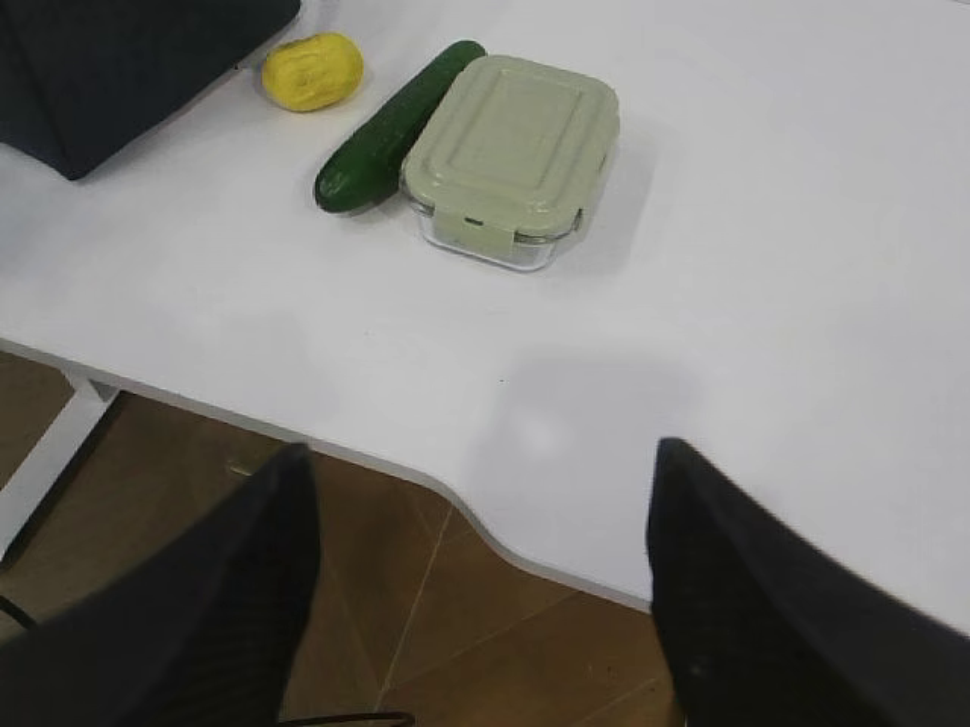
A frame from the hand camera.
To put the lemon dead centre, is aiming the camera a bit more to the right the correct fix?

no

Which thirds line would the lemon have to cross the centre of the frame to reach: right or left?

right

